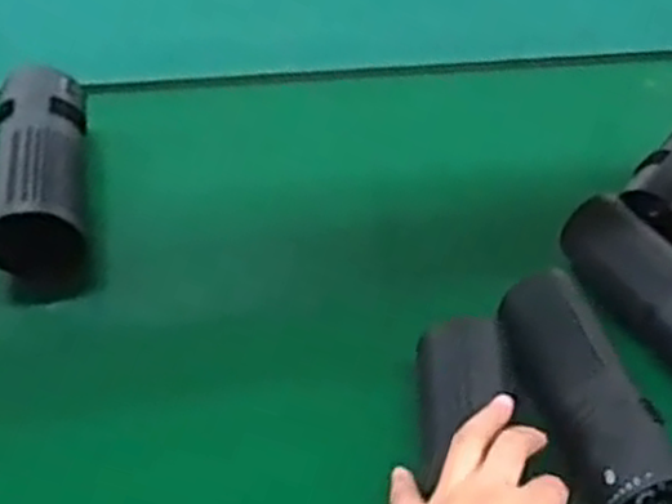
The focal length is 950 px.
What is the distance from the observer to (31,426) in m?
0.62

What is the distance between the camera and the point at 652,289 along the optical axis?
22.04 inches

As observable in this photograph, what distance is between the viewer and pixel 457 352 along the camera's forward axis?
0.53m

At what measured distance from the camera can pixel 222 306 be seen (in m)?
0.69

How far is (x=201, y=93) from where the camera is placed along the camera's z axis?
855 millimetres

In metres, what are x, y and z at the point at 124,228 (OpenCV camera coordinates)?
(-0.137, -0.015, 0.744)

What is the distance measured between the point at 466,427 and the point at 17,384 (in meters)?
0.29

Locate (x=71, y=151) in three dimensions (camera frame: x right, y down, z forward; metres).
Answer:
(-0.163, -0.066, 0.712)

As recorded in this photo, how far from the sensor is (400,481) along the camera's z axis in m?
0.49

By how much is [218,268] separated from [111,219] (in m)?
0.09

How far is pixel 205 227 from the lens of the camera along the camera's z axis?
2.477 feet

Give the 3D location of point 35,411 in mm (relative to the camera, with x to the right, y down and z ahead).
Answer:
(-163, 95, 626)

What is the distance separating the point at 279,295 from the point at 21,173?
0.568 feet

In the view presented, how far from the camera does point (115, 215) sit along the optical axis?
756 millimetres

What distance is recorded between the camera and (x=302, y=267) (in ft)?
2.35
